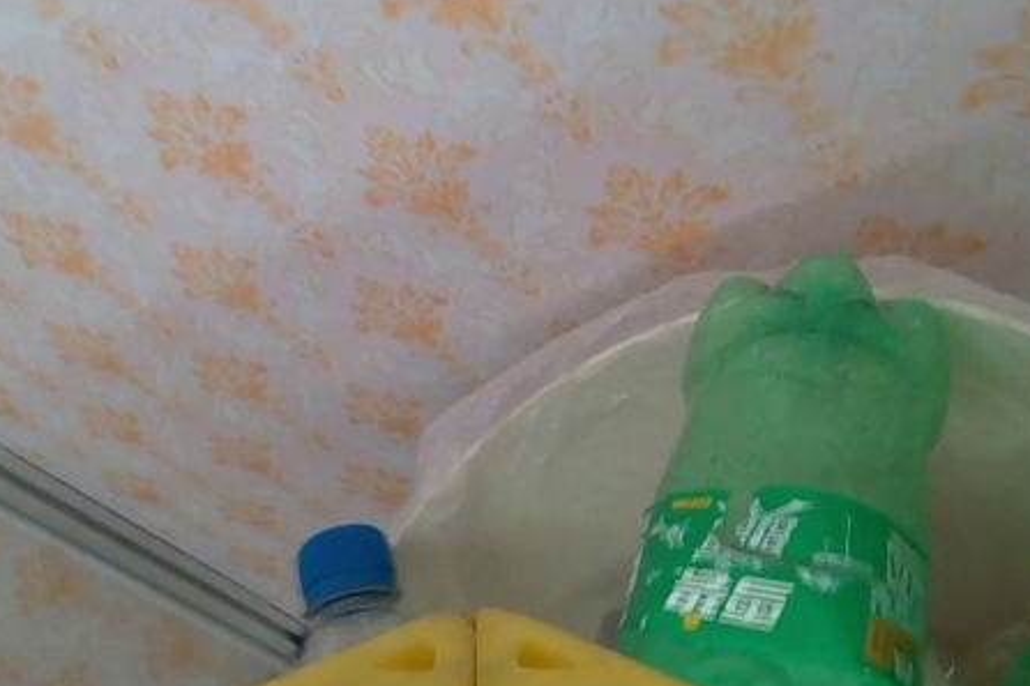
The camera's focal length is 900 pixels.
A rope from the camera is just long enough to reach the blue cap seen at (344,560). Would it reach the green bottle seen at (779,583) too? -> yes
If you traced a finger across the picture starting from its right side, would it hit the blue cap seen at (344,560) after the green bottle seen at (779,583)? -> yes
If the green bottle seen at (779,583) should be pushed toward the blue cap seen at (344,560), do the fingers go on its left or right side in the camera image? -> right
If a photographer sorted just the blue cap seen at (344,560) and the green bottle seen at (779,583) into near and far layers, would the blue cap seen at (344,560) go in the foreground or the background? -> the background
